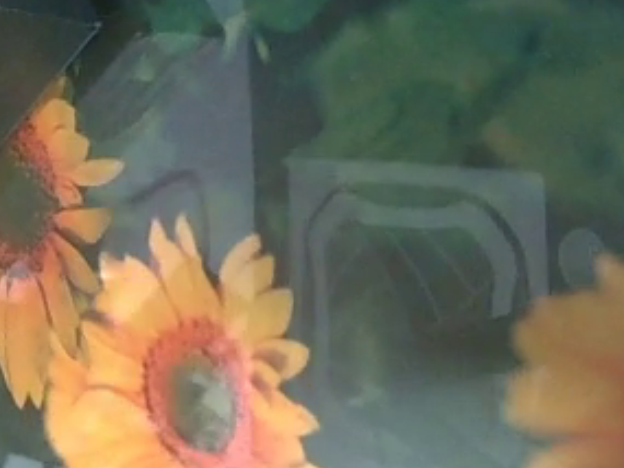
is the spot at x=447, y=64 closer than 300 mm to the camera
Options: No | Yes
Yes
Need to know the nearer one: the spot at x=193, y=228 or the spot at x=526, y=208.
Options: the spot at x=193, y=228 | the spot at x=526, y=208
the spot at x=526, y=208
Quick one: the spot at x=12, y=252 or the spot at x=261, y=300, which is farther out from the camera?
Options: the spot at x=12, y=252 | the spot at x=261, y=300
the spot at x=12, y=252
